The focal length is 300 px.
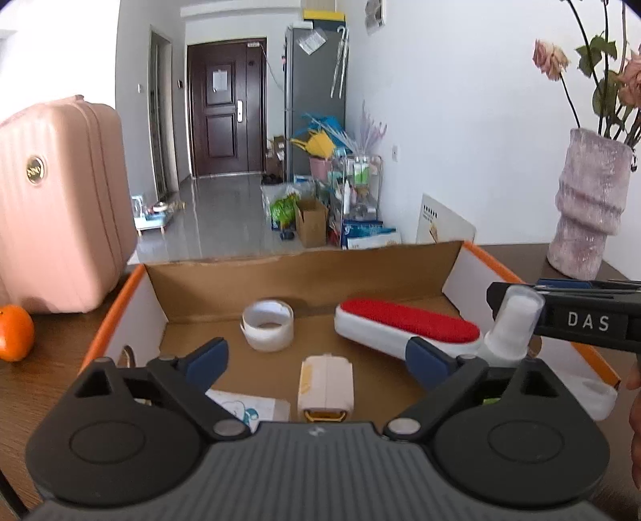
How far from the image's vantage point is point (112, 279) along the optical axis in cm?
28.4

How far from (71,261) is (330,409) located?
0.283 m

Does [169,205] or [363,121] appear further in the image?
[169,205]

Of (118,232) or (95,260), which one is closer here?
(95,260)

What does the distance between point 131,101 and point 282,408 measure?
119.98 inches

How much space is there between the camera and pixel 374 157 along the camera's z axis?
1.788m

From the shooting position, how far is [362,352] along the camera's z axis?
25.4 centimetres

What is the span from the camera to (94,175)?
23.8cm

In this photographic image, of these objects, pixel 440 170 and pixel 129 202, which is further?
pixel 440 170

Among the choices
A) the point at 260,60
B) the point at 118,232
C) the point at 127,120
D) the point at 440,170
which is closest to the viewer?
the point at 118,232

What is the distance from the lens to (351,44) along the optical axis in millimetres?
2155

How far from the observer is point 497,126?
0.791m

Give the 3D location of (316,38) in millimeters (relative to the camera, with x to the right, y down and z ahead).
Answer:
(-18, -2118, 2185)

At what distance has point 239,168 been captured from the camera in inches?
172.10

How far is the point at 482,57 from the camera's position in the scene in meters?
0.754

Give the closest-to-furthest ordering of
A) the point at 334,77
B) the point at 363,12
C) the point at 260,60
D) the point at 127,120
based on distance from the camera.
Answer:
the point at 363,12, the point at 127,120, the point at 334,77, the point at 260,60

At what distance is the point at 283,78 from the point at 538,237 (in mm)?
4197

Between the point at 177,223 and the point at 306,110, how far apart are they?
5.411 feet

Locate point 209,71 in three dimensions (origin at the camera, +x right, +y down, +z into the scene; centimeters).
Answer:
(-160.3, -288.0, 353.3)

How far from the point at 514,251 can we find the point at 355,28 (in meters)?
2.525

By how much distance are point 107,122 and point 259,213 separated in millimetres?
2671

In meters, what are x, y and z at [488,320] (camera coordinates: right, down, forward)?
(0.167, 0.052, 0.257)

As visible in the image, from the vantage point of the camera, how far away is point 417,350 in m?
0.124
